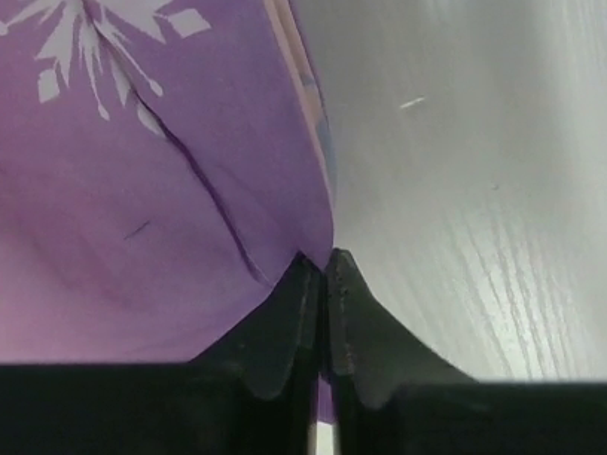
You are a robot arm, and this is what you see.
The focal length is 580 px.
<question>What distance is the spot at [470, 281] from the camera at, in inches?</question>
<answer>~9.0 in</answer>
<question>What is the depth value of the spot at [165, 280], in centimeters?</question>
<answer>~18.9 cm</answer>
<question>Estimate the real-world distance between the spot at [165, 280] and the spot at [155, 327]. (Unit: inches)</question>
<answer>~0.8 in</answer>
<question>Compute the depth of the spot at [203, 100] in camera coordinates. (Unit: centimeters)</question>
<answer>~14.5 cm</answer>
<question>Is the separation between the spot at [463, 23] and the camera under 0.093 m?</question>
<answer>no</answer>
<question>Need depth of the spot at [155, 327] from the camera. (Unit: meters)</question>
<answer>~0.199 m</answer>
